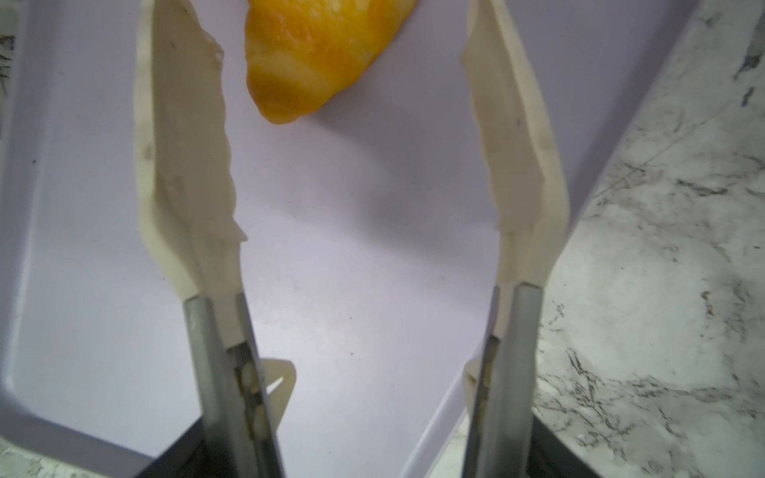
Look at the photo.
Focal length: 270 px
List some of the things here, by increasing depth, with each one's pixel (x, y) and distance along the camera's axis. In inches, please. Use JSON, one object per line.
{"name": "golden bread roll", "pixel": [300, 53], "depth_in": 4.0}
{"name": "light purple tray", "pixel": [369, 257], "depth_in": 5.9}

